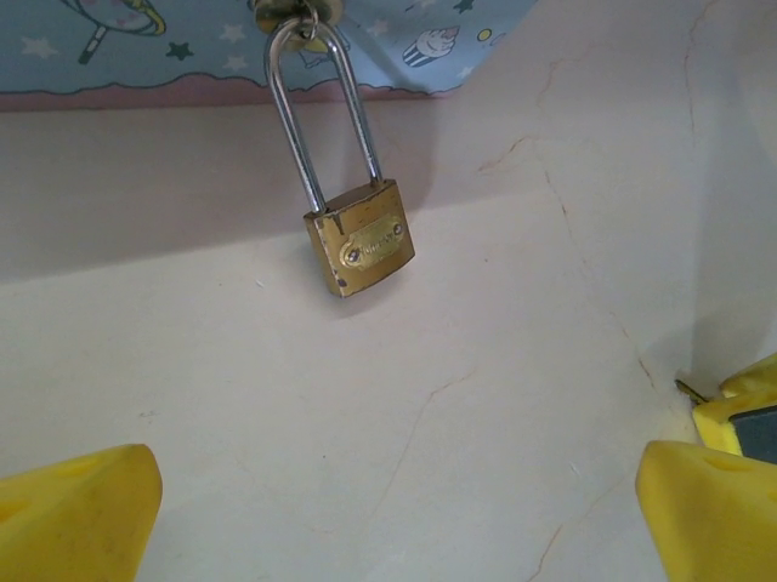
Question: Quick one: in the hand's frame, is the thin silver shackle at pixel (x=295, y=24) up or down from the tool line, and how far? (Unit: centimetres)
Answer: Up 7.9 centimetres.

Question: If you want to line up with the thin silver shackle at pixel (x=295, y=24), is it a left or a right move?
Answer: Left.

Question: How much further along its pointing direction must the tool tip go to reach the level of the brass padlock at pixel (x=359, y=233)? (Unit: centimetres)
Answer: 6.0 centimetres.

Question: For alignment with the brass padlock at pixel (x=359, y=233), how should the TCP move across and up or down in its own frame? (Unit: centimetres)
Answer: Left 1.1 centimetres and up 2.6 centimetres.

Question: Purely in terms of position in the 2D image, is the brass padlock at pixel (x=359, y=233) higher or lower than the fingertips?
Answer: Higher.

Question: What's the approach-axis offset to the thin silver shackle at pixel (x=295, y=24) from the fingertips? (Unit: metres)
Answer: 0.063 metres.

